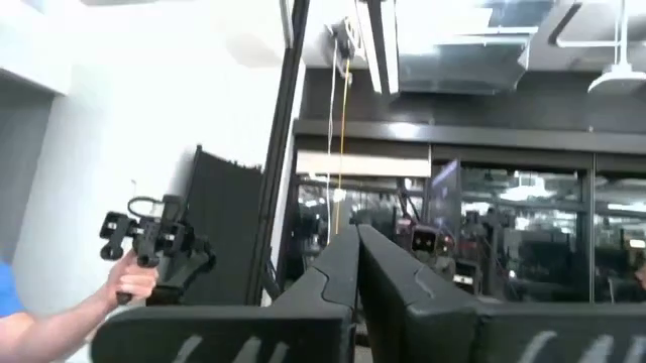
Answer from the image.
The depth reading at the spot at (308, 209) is 3.76 m.
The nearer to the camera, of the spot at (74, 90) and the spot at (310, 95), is the spot at (74, 90).
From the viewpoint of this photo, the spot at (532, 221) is 3.43 m away.
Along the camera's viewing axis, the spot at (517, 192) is 3.49 m out.
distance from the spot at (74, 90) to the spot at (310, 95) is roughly 2.35 m
